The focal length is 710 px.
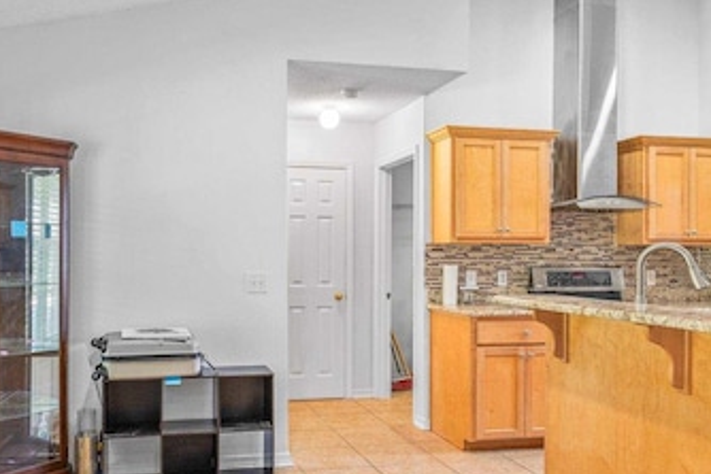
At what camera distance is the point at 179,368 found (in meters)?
3.51

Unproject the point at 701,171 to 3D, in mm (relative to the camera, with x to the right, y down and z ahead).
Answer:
(2544, -481, 5529)

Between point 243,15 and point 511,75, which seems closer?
point 243,15

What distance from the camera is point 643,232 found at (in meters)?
5.37

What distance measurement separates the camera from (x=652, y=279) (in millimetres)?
5708

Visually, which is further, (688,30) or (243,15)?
(688,30)

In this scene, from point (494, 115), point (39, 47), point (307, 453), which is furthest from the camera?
point (494, 115)

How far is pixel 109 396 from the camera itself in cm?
371

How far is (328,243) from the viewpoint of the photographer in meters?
6.20

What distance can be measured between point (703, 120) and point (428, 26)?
2697 mm

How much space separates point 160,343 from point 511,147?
9.22 ft

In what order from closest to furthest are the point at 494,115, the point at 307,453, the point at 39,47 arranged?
the point at 39,47 < the point at 307,453 < the point at 494,115

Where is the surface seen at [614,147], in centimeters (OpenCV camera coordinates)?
(182, -63, 525)

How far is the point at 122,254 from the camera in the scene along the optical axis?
12.6 feet

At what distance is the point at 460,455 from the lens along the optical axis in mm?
4531

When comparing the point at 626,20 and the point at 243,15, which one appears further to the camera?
the point at 626,20

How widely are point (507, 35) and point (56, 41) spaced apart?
3197 mm

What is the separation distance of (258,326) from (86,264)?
40.8 inches

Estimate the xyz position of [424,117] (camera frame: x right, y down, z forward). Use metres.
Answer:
(0.49, -0.86, 5.21)

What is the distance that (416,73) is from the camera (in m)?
4.53

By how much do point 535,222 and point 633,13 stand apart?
6.52 feet

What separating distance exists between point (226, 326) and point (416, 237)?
1839mm

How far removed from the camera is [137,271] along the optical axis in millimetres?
3869
